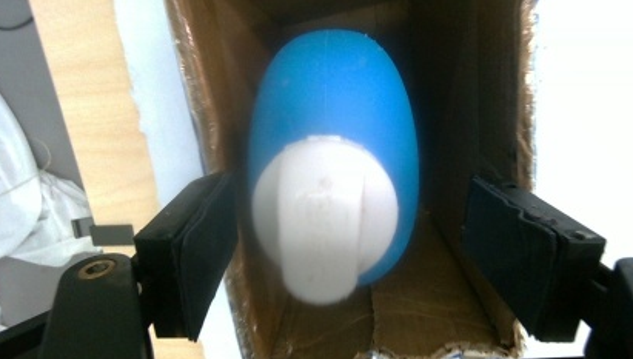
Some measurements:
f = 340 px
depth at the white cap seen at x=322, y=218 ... 96 millimetres.
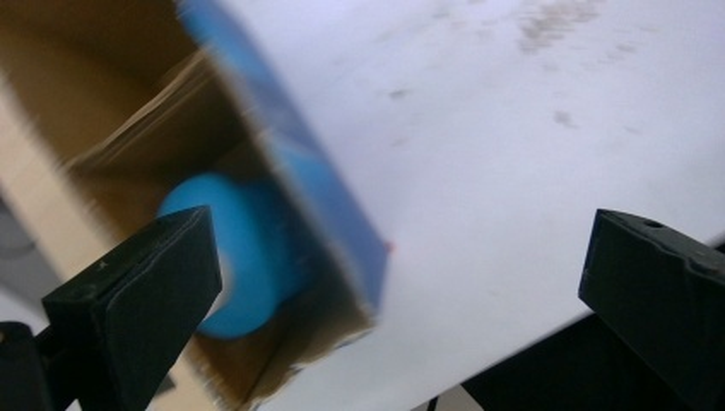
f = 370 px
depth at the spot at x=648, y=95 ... 313 millimetres.
